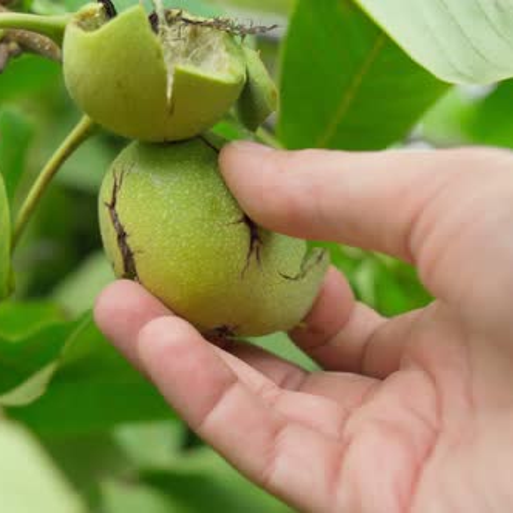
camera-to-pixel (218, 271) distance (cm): 32.1
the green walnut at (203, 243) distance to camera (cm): 32.0
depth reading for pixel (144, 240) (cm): 32.2
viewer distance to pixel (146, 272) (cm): 32.6
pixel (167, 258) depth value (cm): 32.1
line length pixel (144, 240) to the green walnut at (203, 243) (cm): 1.4
